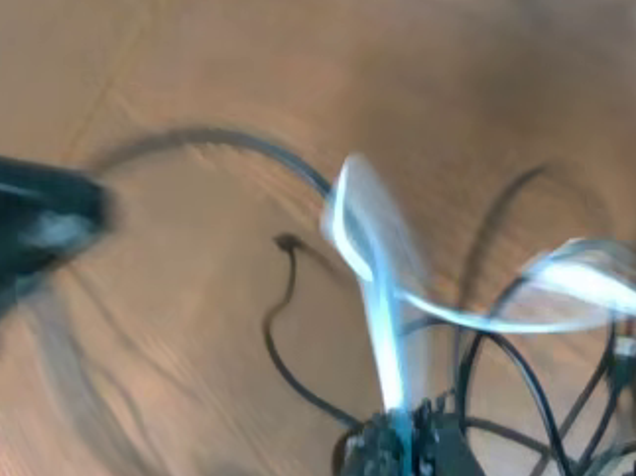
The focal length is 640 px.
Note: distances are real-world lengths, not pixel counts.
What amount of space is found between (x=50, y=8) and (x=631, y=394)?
75.7 centimetres

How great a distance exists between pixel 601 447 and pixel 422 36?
36.1 cm

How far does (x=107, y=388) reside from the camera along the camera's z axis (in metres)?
0.669

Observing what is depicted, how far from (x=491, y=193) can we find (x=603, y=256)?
9.7cm

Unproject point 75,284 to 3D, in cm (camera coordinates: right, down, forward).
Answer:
(-27.4, 5.3, 76.6)

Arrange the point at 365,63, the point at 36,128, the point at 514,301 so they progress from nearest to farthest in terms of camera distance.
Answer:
the point at 514,301 < the point at 365,63 < the point at 36,128

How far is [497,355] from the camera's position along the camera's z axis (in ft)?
1.364

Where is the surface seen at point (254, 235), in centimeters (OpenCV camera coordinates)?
(-5.6, -0.3, 60.2)

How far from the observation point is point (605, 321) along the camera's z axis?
0.377 meters

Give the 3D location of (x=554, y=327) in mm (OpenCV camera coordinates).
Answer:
(152, 58, 397)

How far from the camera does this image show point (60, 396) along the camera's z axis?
0.717 m

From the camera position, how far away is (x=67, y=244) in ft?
0.648

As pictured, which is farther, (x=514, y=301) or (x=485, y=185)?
(x=485, y=185)

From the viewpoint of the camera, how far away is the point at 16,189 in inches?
7.67

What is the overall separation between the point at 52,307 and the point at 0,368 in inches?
4.30

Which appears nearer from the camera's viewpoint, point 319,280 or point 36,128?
point 319,280

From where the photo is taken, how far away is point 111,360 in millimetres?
680

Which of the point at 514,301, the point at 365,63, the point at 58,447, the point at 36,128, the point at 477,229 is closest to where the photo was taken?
the point at 514,301

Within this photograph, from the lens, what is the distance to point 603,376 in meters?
0.368

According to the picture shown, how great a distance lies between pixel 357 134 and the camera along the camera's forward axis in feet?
1.836

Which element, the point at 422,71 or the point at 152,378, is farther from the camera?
the point at 152,378

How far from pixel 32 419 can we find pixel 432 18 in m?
0.598

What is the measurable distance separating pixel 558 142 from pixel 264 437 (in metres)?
0.322
